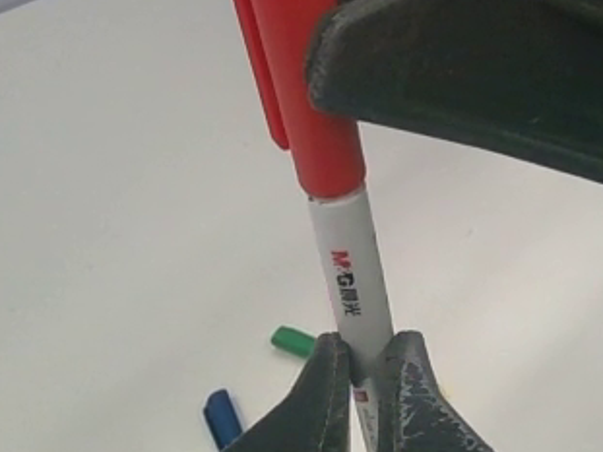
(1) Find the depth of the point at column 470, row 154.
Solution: approx. 20.3in
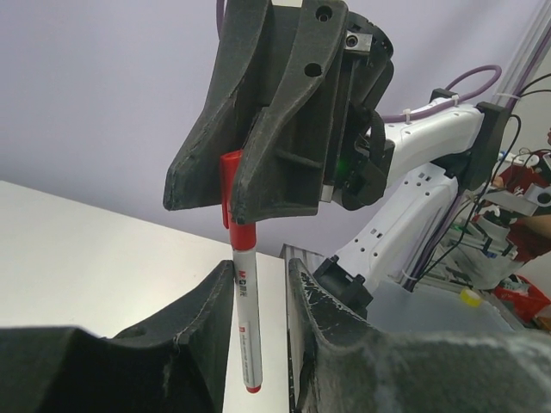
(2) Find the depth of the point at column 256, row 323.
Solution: approx. 5.8in
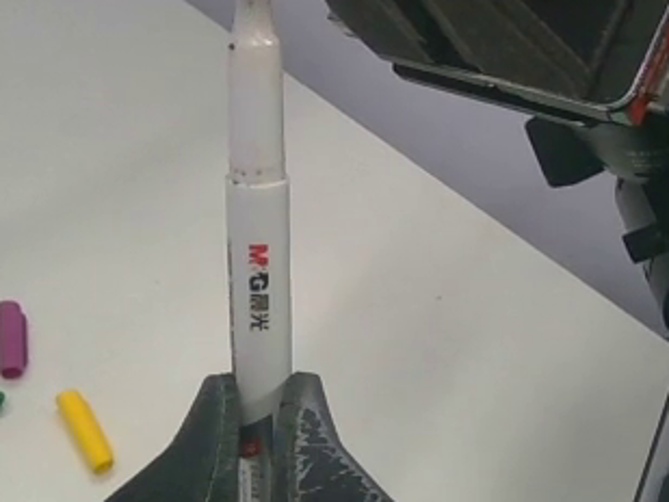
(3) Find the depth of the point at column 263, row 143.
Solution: approx. 4.8in
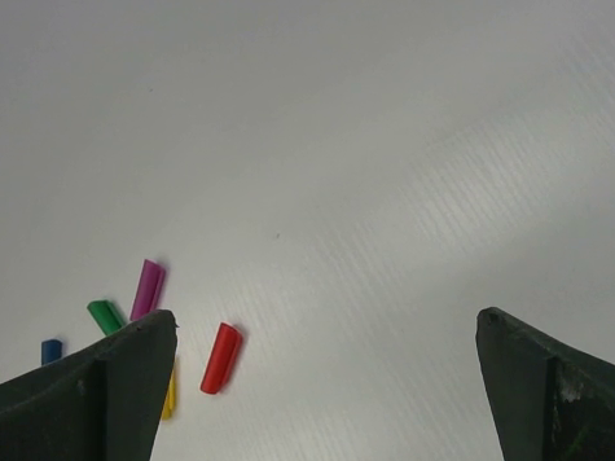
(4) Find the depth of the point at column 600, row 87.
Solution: approx. 9.8in
